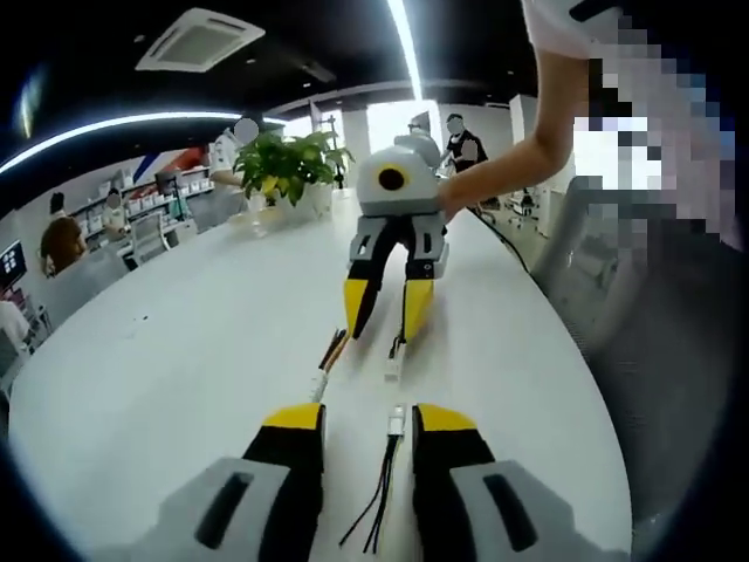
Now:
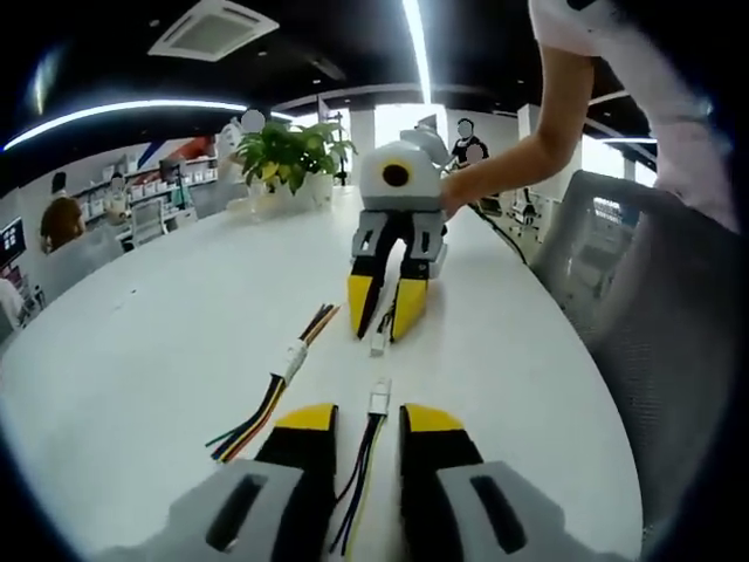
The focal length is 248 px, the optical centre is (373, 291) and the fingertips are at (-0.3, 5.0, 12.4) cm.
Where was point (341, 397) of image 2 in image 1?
[358, 418]
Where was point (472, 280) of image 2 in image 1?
[475, 287]
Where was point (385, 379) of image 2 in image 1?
[401, 403]
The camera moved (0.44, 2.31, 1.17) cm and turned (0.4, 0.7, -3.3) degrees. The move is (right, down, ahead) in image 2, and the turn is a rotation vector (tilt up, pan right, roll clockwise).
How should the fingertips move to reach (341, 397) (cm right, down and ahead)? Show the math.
Match in image 1: (358, 418)
Lens distortion: too large to triangulate
Depth ≈ 13.5 cm
Right of the camera ≈ -1.9 cm
Down from the camera ≈ 6.2 cm
From the fingertips = (right, down, depth) − fingertips = (-1.9, 6.2, 13.5) − (-0.3, 5.0, 12.4) = (-1.6, 1.2, 1.1) cm
Is that point where the fingertips would close? maybe
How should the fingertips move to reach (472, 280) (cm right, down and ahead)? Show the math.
Match in image 1: (475, 287)
Lens distortion: too large to triangulate
Depth ≈ 26.9 cm
Right of the camera ≈ 11.4 cm
Down from the camera ≈ -1.2 cm
From the fingertips = (right, down, depth) − fingertips = (11.4, -1.2, 26.9) − (-0.3, 5.0, 12.4) = (11.7, -6.2, 14.5) cm
Is that point where the fingertips would close? no
